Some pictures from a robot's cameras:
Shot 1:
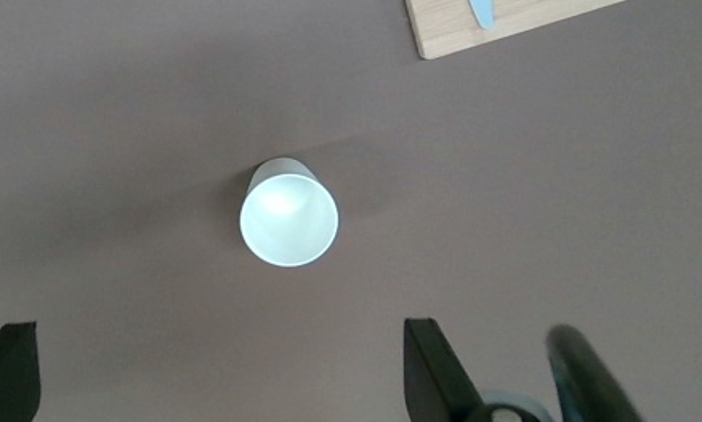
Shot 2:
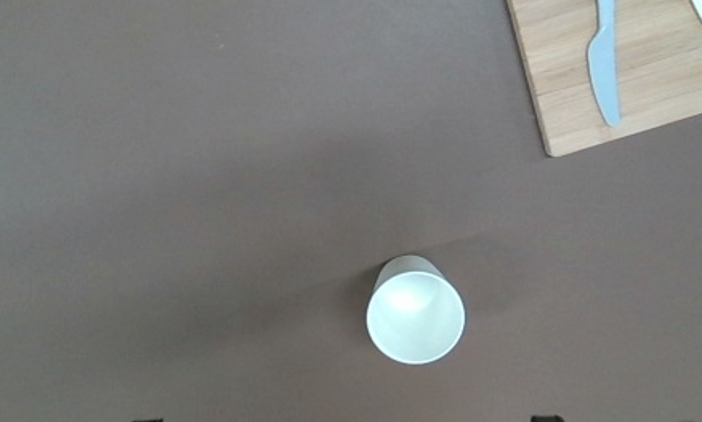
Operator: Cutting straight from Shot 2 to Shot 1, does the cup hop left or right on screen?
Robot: left
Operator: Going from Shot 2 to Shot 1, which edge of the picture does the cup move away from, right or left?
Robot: right
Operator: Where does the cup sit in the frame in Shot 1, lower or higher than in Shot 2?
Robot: higher
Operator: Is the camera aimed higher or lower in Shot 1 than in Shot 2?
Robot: lower
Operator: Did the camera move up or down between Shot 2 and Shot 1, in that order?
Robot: down
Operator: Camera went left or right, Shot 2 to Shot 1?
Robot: right
